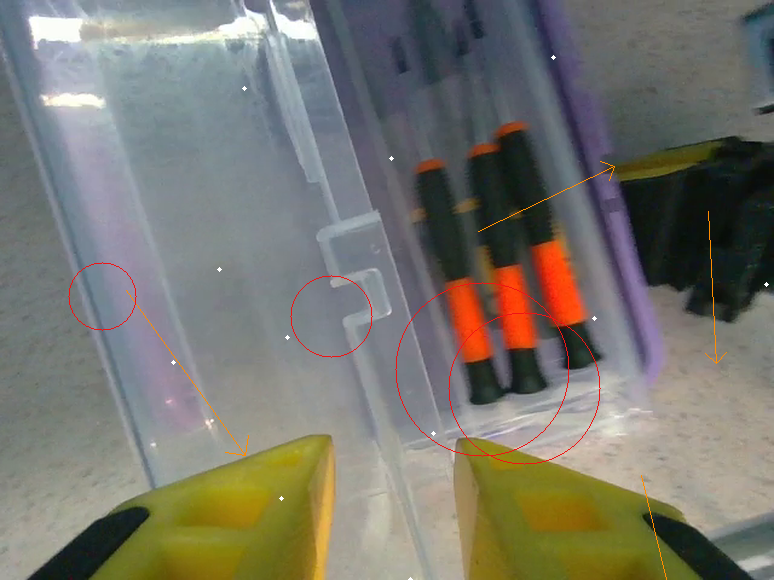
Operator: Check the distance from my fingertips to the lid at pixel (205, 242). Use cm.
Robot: 24.3 centimetres.
